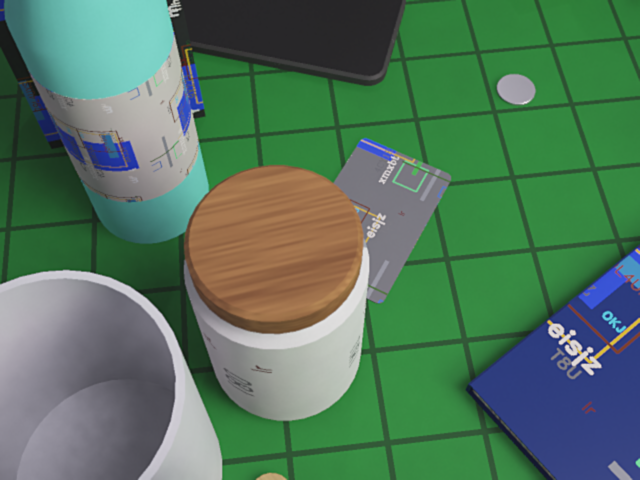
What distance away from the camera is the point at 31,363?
32.9 centimetres

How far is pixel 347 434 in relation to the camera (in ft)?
1.200

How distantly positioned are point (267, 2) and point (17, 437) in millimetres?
282

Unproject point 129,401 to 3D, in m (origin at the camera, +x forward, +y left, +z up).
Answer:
(0.370, 0.087, -0.074)

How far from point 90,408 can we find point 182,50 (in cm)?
17.8

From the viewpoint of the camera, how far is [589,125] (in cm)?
44.9

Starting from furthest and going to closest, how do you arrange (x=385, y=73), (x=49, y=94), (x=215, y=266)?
(x=385, y=73) > (x=49, y=94) > (x=215, y=266)

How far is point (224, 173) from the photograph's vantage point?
17.14 inches

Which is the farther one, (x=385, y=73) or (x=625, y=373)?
(x=385, y=73)

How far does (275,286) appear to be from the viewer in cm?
27.8

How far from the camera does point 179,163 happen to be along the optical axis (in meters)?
0.374

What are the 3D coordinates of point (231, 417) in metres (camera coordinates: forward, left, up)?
(0.370, 0.040, -0.081)

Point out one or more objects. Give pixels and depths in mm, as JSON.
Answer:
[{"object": "jar", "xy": [279, 288], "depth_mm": 278}]

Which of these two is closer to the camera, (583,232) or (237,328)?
(237,328)

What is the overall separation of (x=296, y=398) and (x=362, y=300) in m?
0.061

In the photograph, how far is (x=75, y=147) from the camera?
349mm

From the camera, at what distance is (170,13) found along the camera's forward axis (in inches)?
15.05

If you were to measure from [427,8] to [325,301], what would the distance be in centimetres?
27.8
